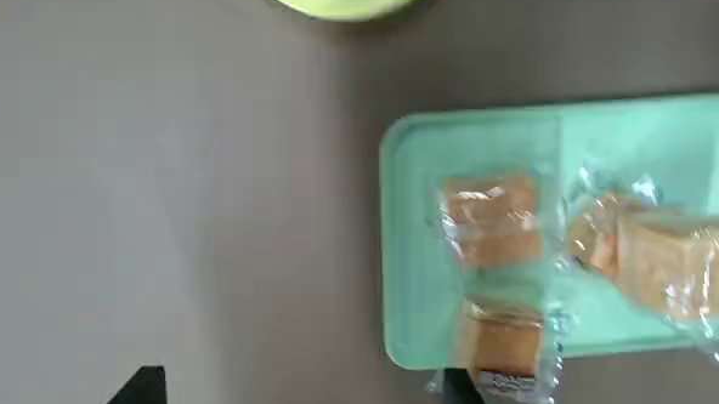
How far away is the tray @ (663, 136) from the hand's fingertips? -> 42.5cm.
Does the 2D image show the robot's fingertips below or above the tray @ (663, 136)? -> Below.
